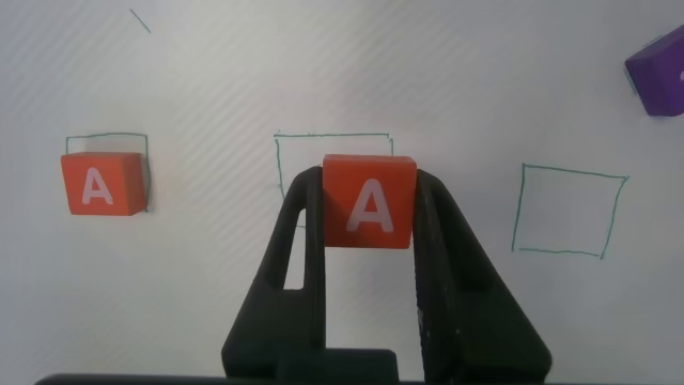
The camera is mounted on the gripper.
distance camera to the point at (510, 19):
15.5 centimeters.
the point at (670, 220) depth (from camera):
17.6 centimeters.
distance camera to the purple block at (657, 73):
14.7 centimeters.
